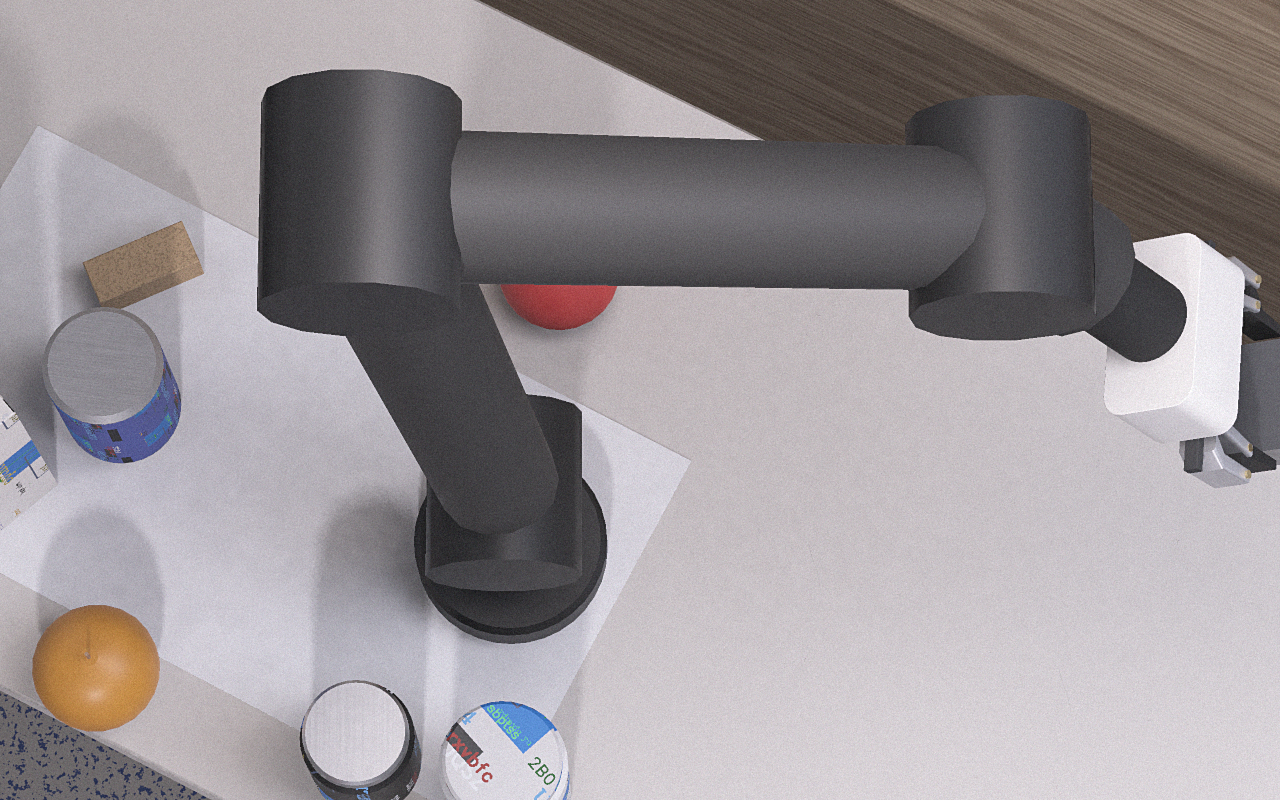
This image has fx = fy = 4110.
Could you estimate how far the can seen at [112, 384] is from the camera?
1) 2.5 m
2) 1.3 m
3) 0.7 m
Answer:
1
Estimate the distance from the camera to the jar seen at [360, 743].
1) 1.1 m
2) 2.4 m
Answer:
2
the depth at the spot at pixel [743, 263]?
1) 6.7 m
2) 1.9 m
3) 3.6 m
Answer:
2
